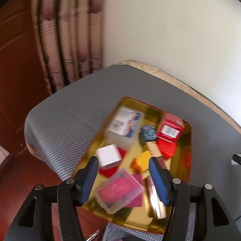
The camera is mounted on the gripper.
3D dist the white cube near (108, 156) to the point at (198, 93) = 21.3 in
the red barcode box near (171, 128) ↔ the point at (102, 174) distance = 6.2 in
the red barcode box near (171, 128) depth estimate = 8.3 in
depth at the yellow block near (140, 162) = 7.2 in
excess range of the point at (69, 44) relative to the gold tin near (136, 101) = 9.8 in
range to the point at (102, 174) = 7.1 in
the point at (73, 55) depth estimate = 22.5 in
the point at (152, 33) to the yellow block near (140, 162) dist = 22.8 in
